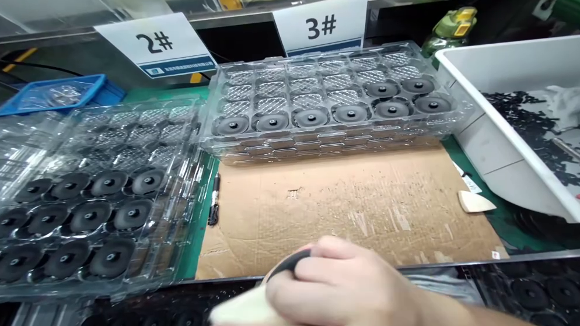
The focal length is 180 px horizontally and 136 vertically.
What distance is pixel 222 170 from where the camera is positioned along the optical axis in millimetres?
432

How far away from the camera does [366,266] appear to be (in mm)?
102

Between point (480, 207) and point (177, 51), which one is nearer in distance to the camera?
point (480, 207)

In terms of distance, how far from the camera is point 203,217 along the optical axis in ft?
1.254

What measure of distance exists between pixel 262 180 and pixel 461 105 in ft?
1.360

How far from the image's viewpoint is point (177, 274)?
316mm

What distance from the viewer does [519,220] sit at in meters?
0.243

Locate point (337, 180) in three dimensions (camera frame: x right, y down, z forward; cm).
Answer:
(9.7, 4.7, 35.8)

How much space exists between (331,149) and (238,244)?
0.293 m

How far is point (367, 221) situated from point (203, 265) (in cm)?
29.8

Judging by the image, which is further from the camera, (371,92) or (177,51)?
(177,51)

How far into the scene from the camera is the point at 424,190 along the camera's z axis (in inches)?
12.18

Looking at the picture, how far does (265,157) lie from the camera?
0.399 metres

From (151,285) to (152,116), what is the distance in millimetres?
449

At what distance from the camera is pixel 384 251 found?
0.275 m

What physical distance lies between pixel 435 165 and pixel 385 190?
0.132 metres

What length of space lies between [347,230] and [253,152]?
266mm

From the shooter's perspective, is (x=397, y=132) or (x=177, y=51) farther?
(x=177, y=51)

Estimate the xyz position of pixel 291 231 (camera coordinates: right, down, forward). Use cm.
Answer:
(0.4, 16.3, 32.5)

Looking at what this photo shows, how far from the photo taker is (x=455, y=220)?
10.79 inches

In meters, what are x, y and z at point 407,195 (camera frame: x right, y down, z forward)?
(0.222, 0.081, 0.312)
